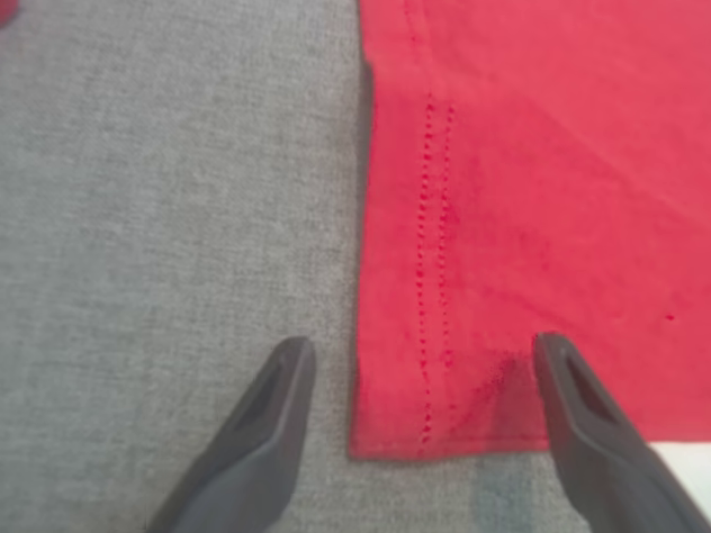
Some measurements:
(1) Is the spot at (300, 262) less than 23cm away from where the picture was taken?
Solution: Yes.
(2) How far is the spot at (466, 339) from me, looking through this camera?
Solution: 10.5cm.
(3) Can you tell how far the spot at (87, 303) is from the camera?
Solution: 10.2cm.
